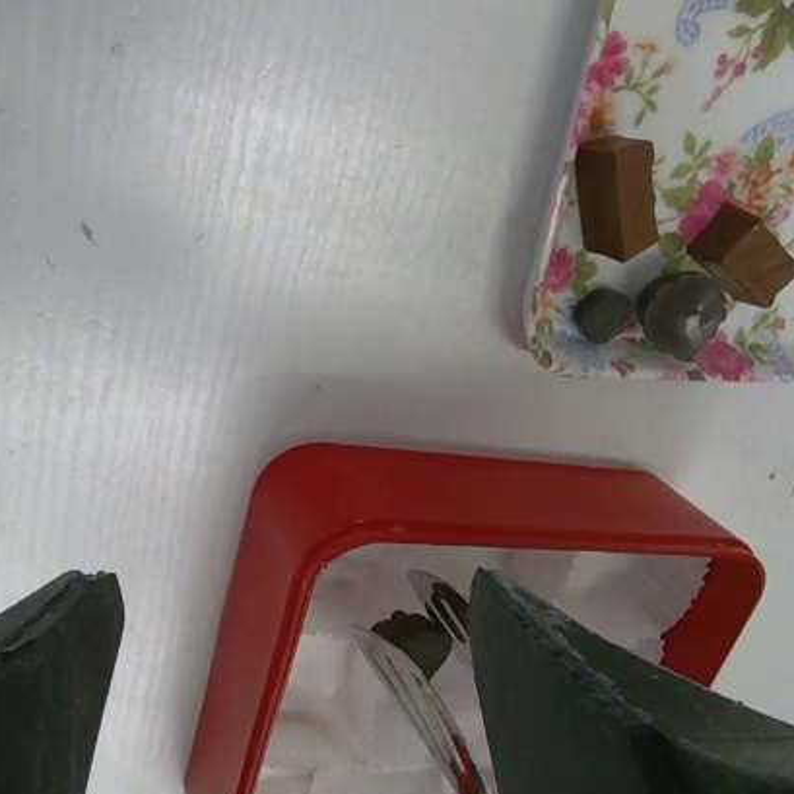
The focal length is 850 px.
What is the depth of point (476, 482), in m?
0.29
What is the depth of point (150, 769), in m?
0.35
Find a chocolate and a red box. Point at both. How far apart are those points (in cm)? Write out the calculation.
Chocolate: at (614, 160), depth ~ 24.9 cm
Red box: at (338, 496), depth ~ 26.2 cm
Difference in the image plane ~ 12.9 cm
Depth difference = 26.2 - 24.9 = 1.3 cm
Straight-line distance = sqrt(difference in the image plane**2 + depth difference**2) = sqrt(12.9**2 + 1.3**2) = 13.0 cm
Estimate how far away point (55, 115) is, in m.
0.22
